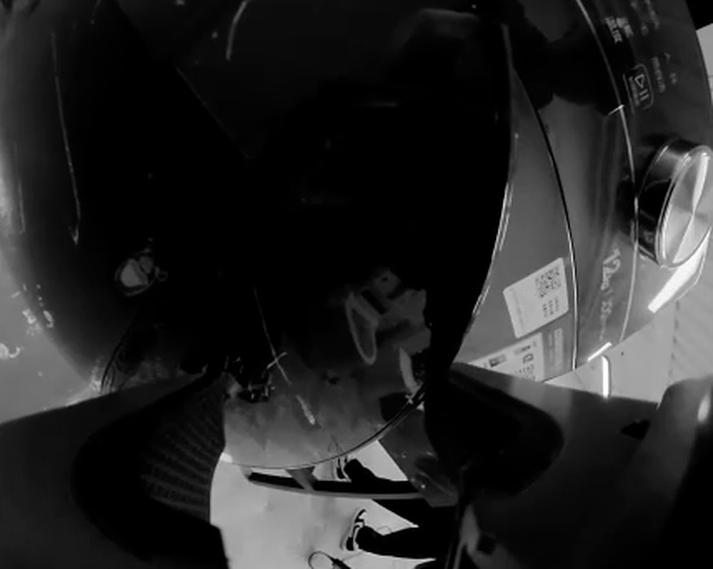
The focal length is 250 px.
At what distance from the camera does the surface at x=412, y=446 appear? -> 431 mm
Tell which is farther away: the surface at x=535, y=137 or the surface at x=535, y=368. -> the surface at x=535, y=368
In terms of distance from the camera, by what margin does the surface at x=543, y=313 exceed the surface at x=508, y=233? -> 22 mm
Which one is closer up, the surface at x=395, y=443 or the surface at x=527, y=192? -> the surface at x=527, y=192
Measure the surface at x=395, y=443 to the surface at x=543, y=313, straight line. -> 420 mm
